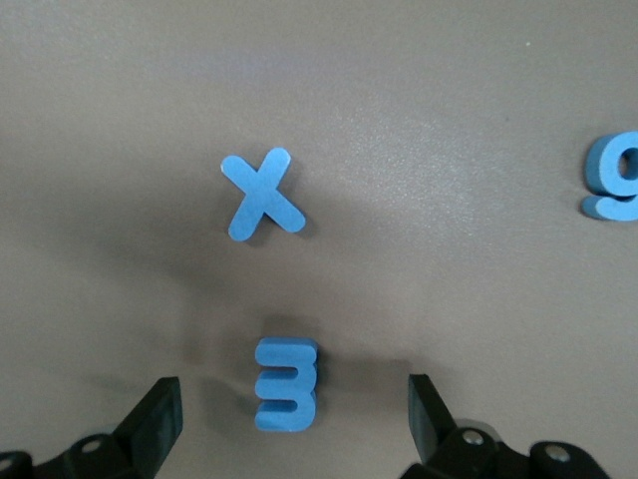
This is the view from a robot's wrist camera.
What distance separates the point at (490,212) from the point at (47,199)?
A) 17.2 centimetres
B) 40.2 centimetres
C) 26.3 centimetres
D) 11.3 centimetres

A

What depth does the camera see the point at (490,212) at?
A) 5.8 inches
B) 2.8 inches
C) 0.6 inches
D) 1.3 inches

A

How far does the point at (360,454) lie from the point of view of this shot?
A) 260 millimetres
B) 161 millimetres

B

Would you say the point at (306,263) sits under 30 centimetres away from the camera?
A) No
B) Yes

B

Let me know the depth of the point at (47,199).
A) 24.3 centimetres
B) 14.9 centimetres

B

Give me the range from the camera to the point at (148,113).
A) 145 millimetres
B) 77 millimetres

A

